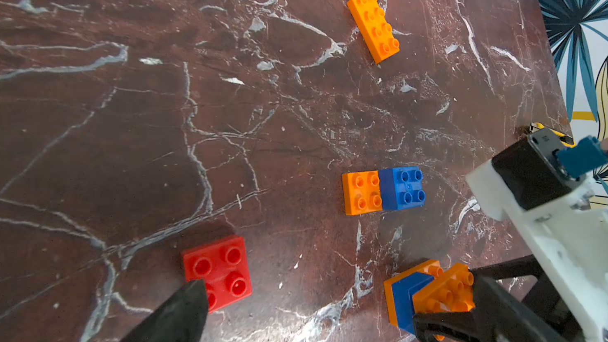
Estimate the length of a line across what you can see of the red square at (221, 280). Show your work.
Real size ≈ 3.3 cm
Edge pixels: (210, 244), (229, 304)
Apparent size = √((229 - 210)² + (304 - 244)²) = 63 px
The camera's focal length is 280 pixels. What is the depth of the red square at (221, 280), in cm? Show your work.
Depth = focal length × real size / apparent size = 280 × 3.3 / 63 = 14.7 cm
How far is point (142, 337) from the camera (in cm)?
6.8
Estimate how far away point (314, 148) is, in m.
0.224
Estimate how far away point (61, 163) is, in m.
0.142
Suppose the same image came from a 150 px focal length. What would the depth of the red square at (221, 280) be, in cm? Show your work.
Depth = focal length × real size / apparent size = 150 × 3.3 / 63 = 7.9 cm
